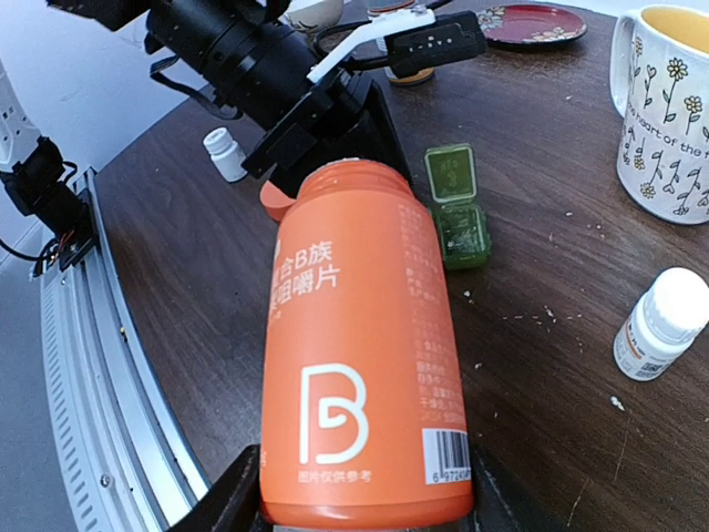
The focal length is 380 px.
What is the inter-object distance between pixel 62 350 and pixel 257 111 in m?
0.310

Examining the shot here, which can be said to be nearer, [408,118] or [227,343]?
[227,343]

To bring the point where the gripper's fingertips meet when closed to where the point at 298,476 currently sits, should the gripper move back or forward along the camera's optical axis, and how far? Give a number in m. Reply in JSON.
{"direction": "back", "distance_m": 0.027}

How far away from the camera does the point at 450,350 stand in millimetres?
88

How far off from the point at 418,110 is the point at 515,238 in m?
0.179

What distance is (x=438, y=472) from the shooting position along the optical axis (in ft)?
0.217

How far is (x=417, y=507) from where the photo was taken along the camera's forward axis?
61 mm

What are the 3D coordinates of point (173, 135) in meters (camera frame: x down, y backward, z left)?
(-0.193, -0.499, 0.282)

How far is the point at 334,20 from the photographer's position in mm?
562

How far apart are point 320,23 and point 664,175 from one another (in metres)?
0.583

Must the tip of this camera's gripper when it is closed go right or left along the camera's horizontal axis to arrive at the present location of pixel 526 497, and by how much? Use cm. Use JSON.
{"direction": "right", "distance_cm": 3.3}

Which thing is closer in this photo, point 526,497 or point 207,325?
point 526,497

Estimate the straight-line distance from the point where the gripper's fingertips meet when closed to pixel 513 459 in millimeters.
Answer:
97

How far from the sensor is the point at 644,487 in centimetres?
11.7

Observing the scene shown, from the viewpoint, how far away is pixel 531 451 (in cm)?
14.8

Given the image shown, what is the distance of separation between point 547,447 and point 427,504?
12.0 centimetres

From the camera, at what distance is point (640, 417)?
137mm

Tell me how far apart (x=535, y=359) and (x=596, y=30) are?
462 millimetres

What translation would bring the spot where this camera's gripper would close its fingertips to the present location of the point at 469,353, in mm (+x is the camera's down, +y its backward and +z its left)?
(-7, -96, -56)

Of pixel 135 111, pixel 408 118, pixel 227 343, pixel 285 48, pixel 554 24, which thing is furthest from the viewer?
pixel 135 111

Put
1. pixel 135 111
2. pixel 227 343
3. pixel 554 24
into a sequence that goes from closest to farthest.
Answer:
pixel 227 343 < pixel 554 24 < pixel 135 111

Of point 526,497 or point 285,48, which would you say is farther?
point 285,48

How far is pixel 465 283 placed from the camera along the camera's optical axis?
21.4 centimetres

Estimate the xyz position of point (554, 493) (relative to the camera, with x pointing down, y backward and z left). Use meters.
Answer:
(0.104, -0.132, -0.088)

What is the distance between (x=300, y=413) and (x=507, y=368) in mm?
138

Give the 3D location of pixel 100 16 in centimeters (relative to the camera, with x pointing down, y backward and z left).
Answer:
(-13.7, -14.2, 14.4)

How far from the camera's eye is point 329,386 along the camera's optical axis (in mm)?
73
